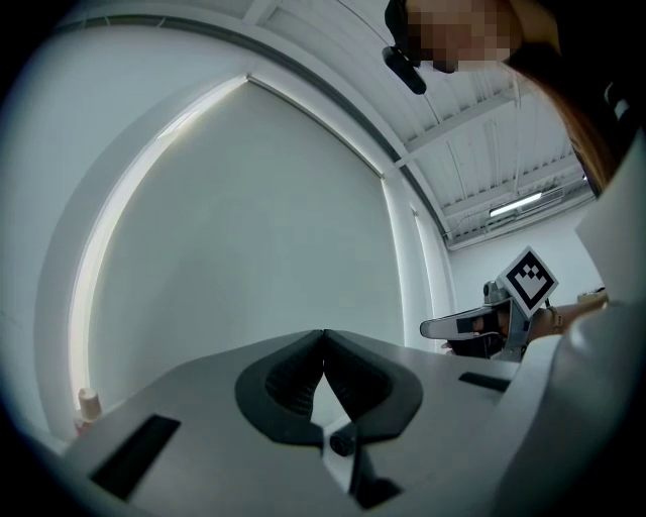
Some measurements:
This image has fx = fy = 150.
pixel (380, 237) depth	1.158m.
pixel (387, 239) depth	1.256m.
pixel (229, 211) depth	0.451m.
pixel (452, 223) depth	3.037m.
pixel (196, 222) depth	0.371m.
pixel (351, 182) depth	1.118m.
